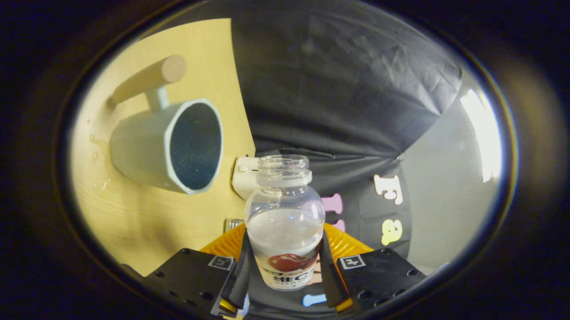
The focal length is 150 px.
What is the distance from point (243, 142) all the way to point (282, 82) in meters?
0.43

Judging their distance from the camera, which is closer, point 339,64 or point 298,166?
point 298,166

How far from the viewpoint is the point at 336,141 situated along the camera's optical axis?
1.06m

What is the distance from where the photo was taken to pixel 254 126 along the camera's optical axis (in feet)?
3.13

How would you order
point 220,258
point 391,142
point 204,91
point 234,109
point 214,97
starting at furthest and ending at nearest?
point 391,142 > point 234,109 > point 214,97 > point 204,91 > point 220,258

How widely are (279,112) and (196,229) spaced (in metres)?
0.81

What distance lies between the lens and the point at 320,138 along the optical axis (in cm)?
103.6

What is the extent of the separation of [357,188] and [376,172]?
12.32 inches

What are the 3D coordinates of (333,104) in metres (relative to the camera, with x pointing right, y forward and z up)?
(0.271, 0.767, 0.421)

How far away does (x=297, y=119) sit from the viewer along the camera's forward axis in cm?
89.3

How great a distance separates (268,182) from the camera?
9.7 centimetres

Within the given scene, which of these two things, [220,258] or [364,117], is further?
[364,117]

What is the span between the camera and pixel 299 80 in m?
0.64

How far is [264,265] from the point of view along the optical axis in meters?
0.10

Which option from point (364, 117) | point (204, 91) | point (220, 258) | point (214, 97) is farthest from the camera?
point (364, 117)

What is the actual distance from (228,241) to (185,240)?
23.1 cm

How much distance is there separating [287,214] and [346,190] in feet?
3.37

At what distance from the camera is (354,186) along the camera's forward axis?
103.7 cm

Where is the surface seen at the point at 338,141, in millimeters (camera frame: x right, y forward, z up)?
(387, 1062, 215)

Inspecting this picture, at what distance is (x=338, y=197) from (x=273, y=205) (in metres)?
0.98

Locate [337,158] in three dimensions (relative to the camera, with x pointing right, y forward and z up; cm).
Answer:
(41.2, 117.6, 6.7)

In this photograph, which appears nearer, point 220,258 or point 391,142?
point 220,258

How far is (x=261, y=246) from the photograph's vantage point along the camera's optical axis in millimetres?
91
